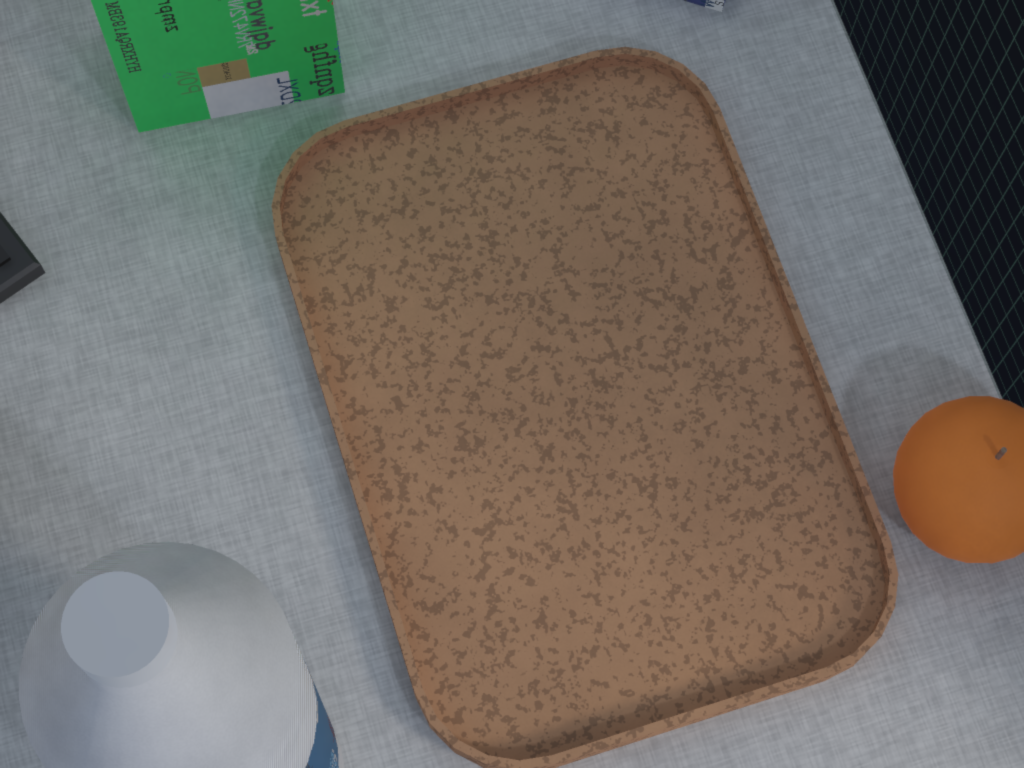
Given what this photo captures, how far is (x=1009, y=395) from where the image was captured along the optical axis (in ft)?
4.28

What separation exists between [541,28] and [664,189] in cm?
10.5

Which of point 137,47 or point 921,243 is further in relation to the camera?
point 921,243

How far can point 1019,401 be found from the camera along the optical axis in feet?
4.23

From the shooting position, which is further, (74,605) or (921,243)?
(921,243)

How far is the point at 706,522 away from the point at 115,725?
366 mm

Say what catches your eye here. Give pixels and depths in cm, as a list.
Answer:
- tray [579,410]: 89.2 cm

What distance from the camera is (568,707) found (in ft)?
2.78

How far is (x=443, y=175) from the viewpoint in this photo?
0.93m

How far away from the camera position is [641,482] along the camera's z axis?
88.1cm

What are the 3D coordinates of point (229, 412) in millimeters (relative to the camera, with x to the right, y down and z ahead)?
(-129, 13, 892)

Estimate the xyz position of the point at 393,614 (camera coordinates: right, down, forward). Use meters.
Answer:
(-0.051, 0.100, 0.847)

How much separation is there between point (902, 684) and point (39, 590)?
0.38 meters

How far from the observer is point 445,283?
91.1cm

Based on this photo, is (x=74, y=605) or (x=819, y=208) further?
(x=819, y=208)

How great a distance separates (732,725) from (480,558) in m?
0.13

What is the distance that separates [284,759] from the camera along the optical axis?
2.090 feet

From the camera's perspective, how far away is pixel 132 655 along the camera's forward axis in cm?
54.1
